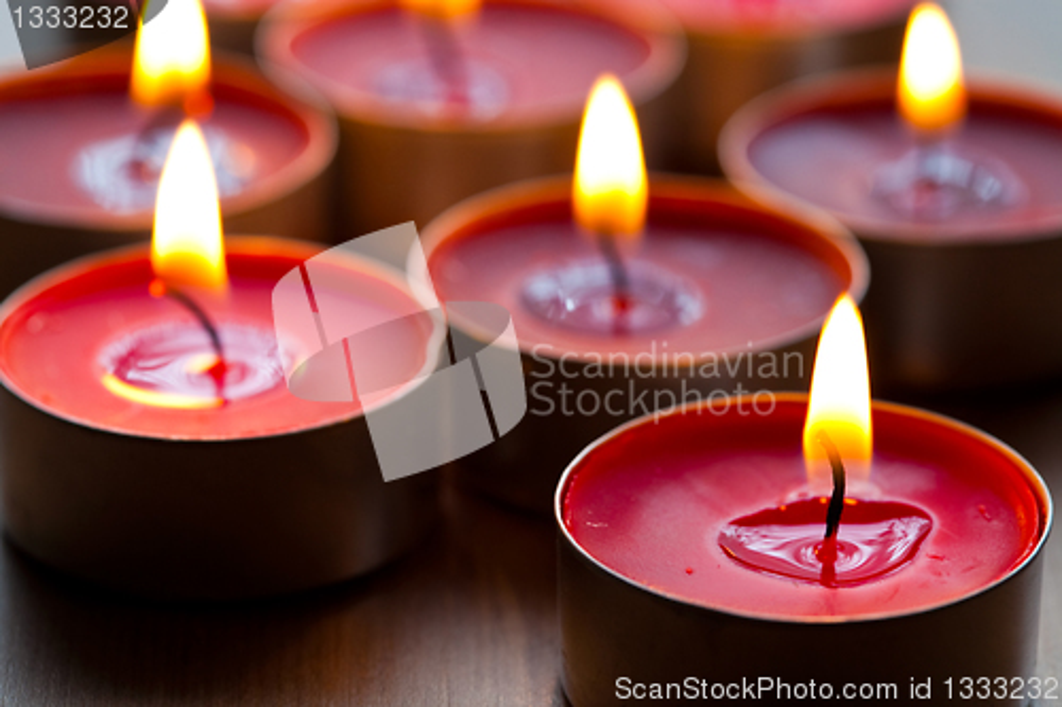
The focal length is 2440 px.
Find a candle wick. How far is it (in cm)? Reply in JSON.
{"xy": [835, 487], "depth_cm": 19.2}
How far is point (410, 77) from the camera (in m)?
0.290
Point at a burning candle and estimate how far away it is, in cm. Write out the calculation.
Pixel: (801, 548)
Edge pixels: (563, 561), (1043, 536)
Apparent size = sqrt((1043 - 563)^2 + (561 - 536)^2) = 481 px
Physical size ≈ 3.8 cm
Depth = focal length * physical size / apparent size = 2440 * 3.8 / 481 = 19.3 cm
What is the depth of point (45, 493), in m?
0.208
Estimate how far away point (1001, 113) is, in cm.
27.9
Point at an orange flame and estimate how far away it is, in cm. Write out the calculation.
Pixel: (840, 395)
Edge pixels: (827, 483), (844, 296)
Apparent size = sqrt((844 - 827)^2 + (483 - 296)^2) = 188 px
Physical size ≈ 1.5 cm
Depth = focal length * physical size / apparent size = 2440 * 1.5 / 188 = 19.5 cm
